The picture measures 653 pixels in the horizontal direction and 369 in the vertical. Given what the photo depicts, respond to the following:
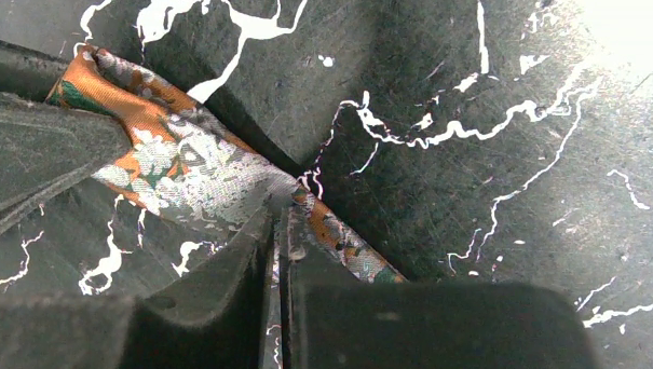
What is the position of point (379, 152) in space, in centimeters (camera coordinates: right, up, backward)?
(1.5, 0.9, -13.8)

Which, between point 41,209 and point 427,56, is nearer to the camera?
point 427,56

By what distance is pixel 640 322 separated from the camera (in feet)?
0.44

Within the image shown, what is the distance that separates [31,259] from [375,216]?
0.562ft

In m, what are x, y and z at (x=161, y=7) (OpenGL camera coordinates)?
(-0.052, 0.056, -0.141)

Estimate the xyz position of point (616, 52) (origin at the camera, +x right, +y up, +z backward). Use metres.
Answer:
(0.067, 0.030, -0.109)

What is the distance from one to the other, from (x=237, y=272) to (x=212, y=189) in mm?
57

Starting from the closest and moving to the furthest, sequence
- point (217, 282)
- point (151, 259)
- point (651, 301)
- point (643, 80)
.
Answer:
point (217, 282) → point (643, 80) → point (651, 301) → point (151, 259)

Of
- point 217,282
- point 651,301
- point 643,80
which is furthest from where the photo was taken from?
point 651,301

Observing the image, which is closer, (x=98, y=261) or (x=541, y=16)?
(x=541, y=16)

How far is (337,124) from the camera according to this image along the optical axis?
0.454 ft

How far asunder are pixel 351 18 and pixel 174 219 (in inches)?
3.37

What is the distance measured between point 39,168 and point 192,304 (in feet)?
0.26

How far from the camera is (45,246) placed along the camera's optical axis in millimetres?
207

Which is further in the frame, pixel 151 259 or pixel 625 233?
pixel 151 259

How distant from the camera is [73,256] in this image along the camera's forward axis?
0.20m

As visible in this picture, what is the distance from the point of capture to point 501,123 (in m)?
0.12

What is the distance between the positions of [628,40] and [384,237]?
81 mm

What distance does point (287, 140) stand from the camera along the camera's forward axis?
146 mm

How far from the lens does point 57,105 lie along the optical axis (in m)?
0.12

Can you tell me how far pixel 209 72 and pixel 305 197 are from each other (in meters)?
0.05

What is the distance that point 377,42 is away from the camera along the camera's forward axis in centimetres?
12.5

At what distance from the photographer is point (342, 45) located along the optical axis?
0.13m
